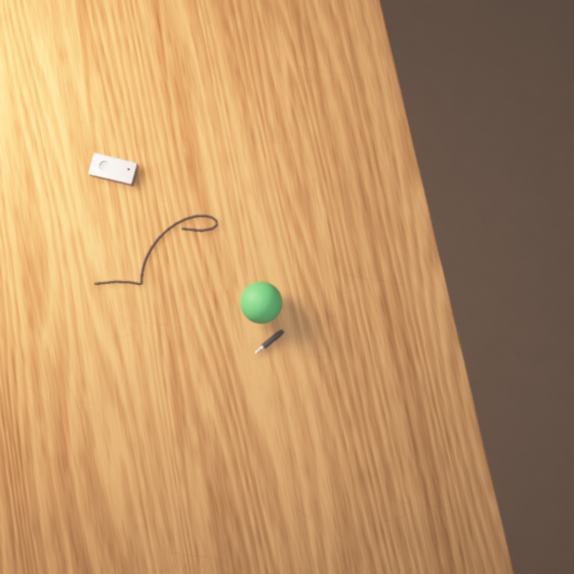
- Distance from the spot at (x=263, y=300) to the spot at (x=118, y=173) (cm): 27.6
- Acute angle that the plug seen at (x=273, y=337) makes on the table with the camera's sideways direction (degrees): 38
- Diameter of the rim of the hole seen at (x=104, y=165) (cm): 1.6
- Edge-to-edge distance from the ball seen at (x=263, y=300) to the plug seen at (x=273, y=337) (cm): 2.1
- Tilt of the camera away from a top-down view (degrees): 7
